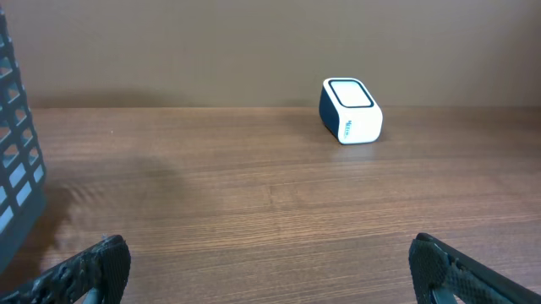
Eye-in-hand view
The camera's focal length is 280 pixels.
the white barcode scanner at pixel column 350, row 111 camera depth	0.48 m
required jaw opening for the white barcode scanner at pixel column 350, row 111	0.11 m
